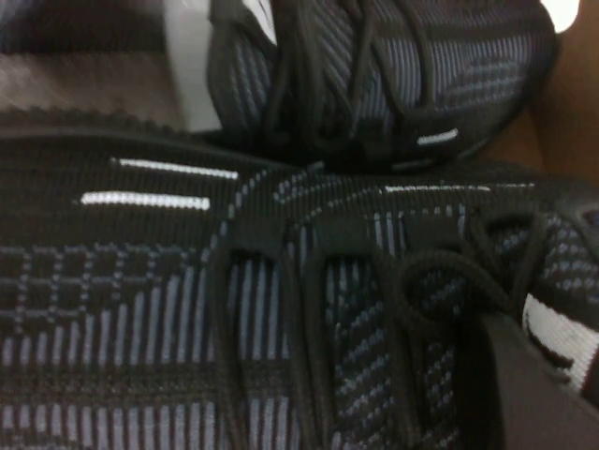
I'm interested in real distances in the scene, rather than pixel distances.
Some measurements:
how far between the spot at (437,48) and the spot at (320,165)
A rough figure will do.
I'd say 7 cm.
how far between the spot at (270,82) and the spot at (278,117)
A rough figure will do.
I'd say 1 cm.
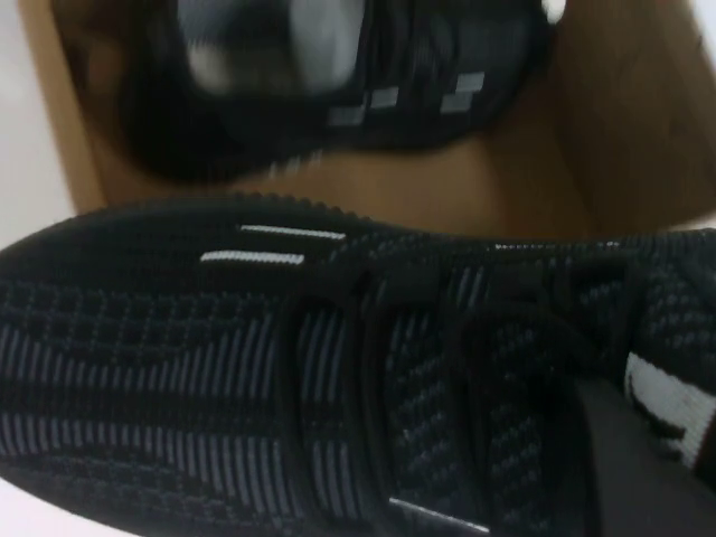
how far between the spot at (92,53) and the spot at (342,115)
A rough figure will do.
I'd say 14 cm.
how far between the spot at (523,60) and the spot at (278,49)
A rough figure will do.
I'd say 16 cm.
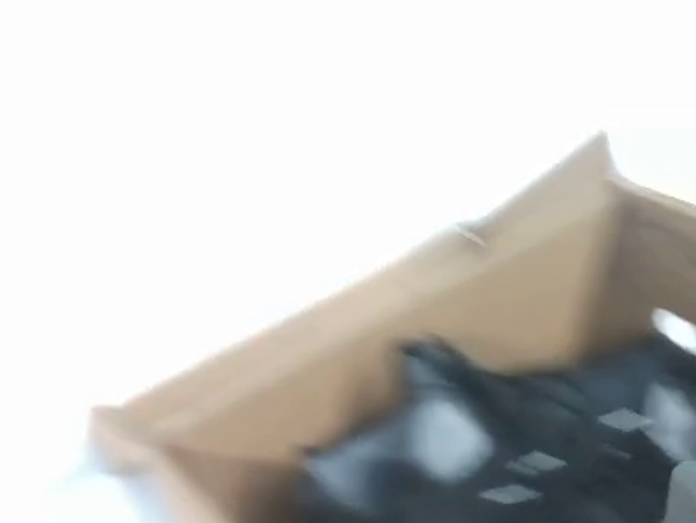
how far between the spot at (488,379) and the spot at (356,386)
A rough figure will do.
I'd say 7 cm.
how far between the spot at (660,243) and the spot at (370,274)
A rough figure will do.
I'd say 17 cm.
